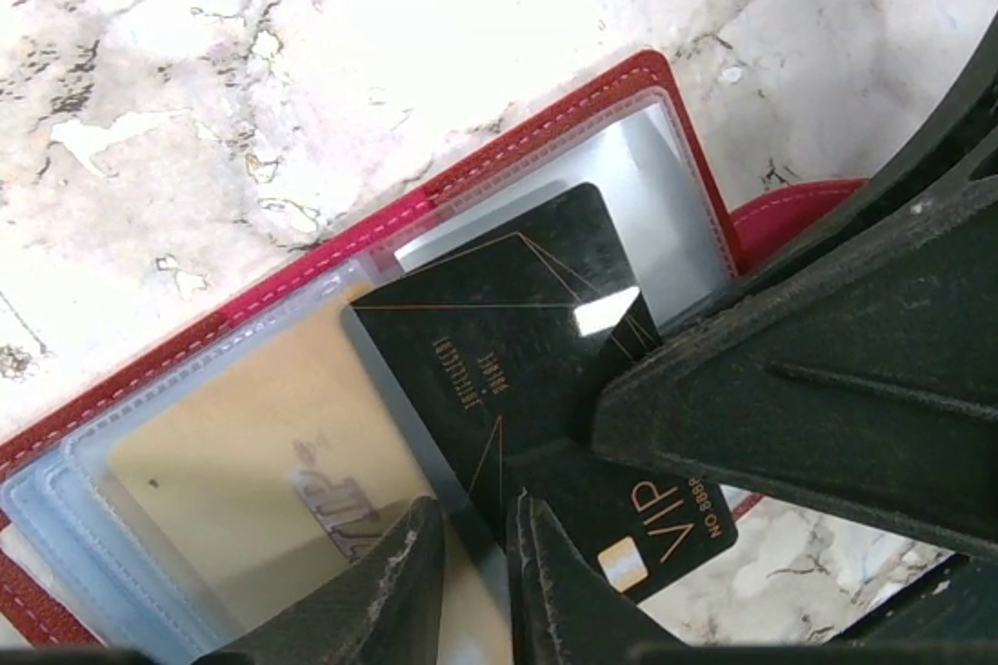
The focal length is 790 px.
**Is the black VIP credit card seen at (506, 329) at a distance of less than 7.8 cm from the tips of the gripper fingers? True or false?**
true

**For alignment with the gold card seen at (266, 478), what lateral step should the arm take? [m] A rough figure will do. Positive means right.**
-0.04

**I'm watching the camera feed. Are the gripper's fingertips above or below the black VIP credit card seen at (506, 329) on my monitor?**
below

